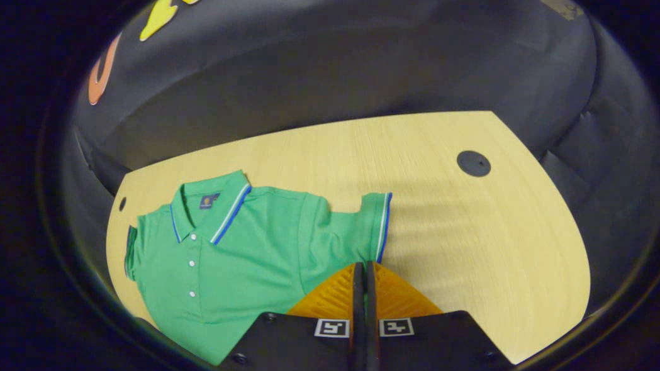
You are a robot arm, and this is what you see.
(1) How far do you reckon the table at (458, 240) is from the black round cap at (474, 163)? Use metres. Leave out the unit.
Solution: 0.138
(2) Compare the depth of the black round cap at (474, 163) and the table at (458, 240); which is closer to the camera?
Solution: table
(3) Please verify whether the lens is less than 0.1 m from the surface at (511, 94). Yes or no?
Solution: No
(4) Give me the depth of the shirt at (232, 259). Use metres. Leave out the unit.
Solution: 0.209
